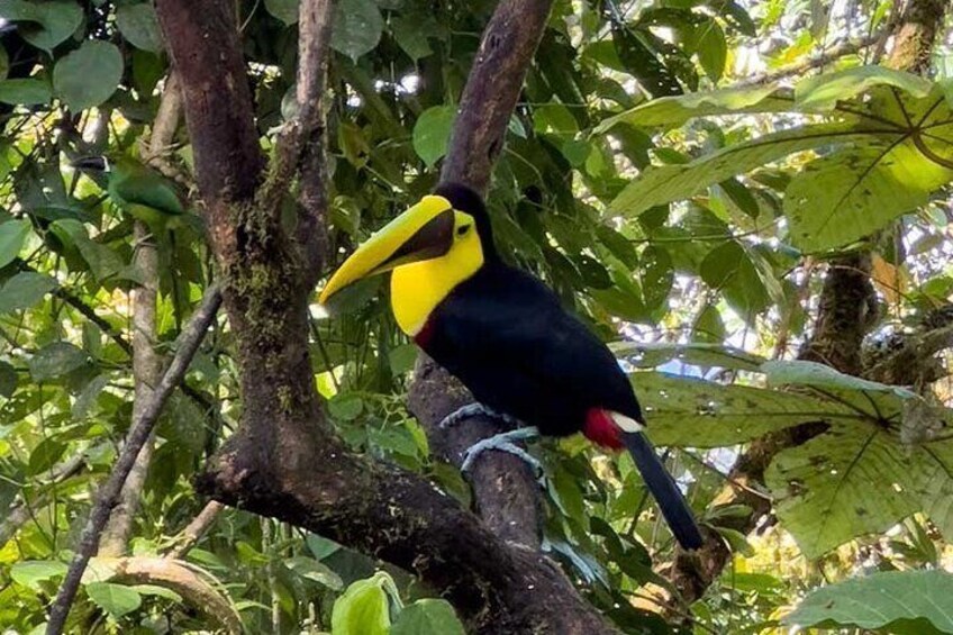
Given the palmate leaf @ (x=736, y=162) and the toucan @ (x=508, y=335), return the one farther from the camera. The toucan.
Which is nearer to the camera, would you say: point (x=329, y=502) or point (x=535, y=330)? Point (x=329, y=502).
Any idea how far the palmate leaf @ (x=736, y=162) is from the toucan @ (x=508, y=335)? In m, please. 0.46 metres.
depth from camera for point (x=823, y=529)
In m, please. 2.02 metres.
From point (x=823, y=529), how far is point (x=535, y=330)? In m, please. 0.41 metres.
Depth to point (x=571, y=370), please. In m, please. 2.24 metres.
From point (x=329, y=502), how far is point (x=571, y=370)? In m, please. 0.73 metres.
